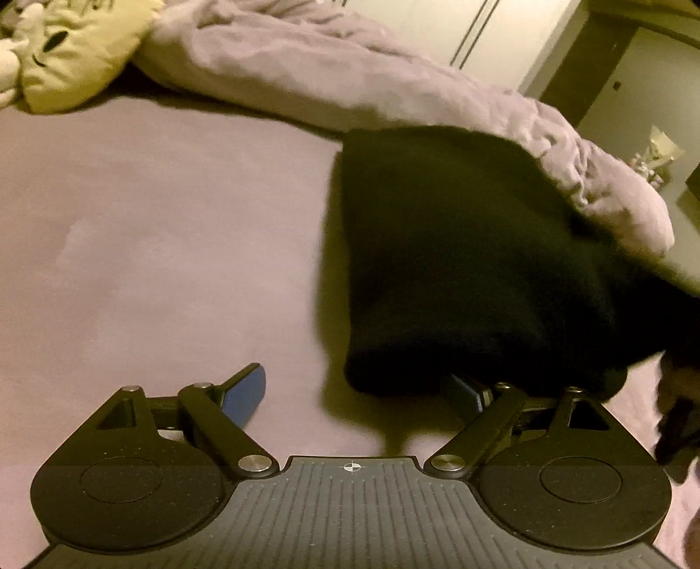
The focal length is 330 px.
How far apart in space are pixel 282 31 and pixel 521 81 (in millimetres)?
1968

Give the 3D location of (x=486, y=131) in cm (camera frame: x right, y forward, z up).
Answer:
(21.6, 44.2, 24.8)

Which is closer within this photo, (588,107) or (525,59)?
(525,59)

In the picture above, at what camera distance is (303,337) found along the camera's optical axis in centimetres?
19.6

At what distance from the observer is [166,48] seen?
0.939 ft

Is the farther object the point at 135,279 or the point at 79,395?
the point at 135,279

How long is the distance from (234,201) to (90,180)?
5.73 inches

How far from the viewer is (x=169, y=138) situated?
0.943ft

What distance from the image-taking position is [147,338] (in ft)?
0.511

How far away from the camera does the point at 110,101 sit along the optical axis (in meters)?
0.303

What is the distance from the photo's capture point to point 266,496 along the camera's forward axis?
0.168ft

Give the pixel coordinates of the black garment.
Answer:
[460,263]

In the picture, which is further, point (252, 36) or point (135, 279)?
point (252, 36)

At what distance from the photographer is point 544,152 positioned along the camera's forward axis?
0.499 m

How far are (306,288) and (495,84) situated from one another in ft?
7.087

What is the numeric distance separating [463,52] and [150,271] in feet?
7.031

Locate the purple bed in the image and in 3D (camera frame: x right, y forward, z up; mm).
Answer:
(153,263), at (-130, 188, 17)

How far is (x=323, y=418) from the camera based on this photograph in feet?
0.541

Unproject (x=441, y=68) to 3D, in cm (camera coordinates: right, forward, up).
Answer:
(23.0, 66.0, 55.3)
